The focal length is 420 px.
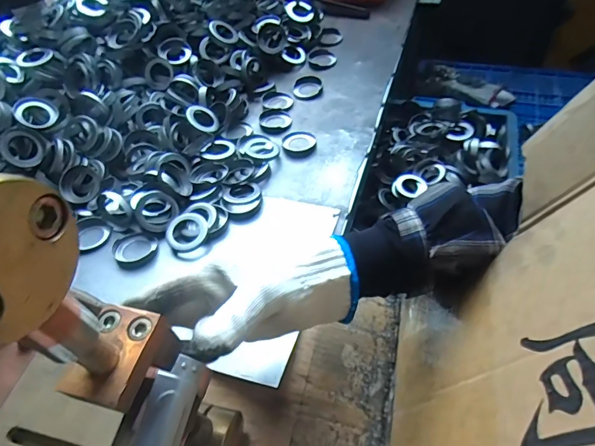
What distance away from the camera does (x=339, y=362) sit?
426 mm

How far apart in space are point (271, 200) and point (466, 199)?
281 millimetres

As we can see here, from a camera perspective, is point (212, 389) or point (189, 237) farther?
point (189, 237)

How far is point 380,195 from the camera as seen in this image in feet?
2.307

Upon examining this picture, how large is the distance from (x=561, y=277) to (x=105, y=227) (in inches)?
20.08

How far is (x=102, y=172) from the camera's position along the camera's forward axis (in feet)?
1.949

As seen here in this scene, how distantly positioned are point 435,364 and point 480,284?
0.269ft

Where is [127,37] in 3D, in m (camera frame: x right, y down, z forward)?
(-0.270, -0.294, 0.660)

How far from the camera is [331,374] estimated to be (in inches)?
16.47

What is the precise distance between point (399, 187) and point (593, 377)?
19.92 inches

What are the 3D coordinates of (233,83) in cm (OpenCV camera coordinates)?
(-10.9, -23.9, 70.9)

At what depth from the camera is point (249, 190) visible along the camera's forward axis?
0.581 m

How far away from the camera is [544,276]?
0.279 meters

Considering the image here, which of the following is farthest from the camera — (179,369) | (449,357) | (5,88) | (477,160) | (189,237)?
(477,160)

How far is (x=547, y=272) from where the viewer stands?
278 mm

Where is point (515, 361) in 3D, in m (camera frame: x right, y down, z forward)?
(0.144, 0.091, 0.274)

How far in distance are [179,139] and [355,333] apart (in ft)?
1.364

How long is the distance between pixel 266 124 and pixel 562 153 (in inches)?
18.15

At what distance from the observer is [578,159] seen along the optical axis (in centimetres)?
28.3

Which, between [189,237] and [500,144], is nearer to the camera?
[189,237]

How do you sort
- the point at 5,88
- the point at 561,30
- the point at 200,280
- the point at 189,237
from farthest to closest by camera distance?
the point at 561,30 > the point at 5,88 > the point at 189,237 > the point at 200,280

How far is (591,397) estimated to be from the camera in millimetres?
212

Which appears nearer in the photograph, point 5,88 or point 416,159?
point 5,88
